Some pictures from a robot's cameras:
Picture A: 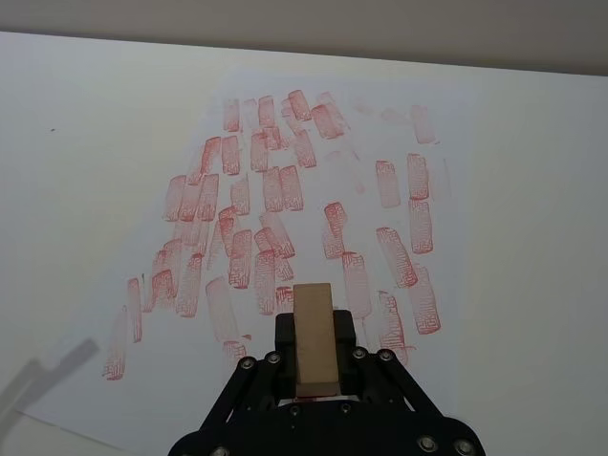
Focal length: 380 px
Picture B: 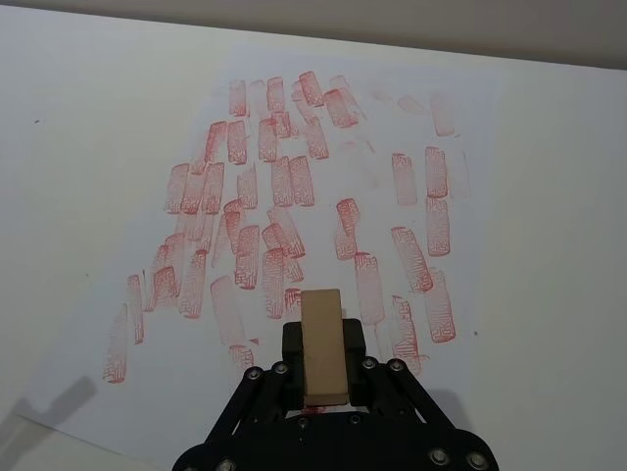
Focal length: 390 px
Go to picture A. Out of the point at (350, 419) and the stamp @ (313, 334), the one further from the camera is the stamp @ (313, 334).
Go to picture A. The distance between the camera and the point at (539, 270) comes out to 8 inches.
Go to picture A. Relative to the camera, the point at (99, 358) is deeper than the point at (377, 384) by 3 inches.
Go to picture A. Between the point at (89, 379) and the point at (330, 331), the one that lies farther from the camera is the point at (89, 379).
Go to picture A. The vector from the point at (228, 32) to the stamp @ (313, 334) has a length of 13 inches.
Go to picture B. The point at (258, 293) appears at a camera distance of 8 inches.
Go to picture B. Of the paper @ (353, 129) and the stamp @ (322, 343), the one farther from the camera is the paper.
